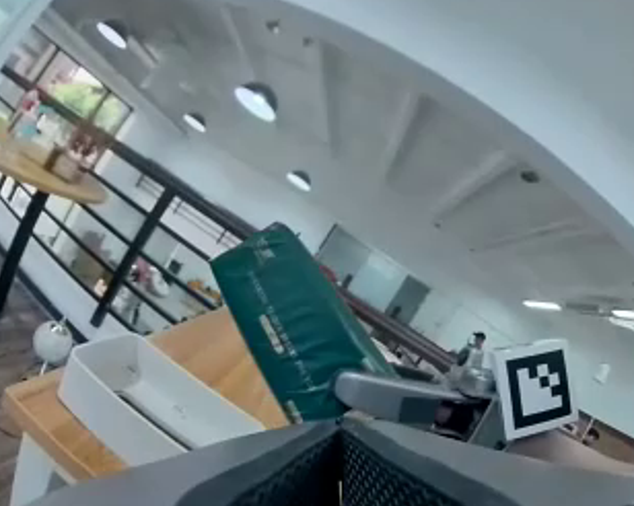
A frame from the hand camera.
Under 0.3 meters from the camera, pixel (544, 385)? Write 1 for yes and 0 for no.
1

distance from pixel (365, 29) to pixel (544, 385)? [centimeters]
185.4

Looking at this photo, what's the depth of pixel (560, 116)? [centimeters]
139.5

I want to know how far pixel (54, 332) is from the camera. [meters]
0.877

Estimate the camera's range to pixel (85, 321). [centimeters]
144.3

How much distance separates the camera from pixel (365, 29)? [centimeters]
148.8

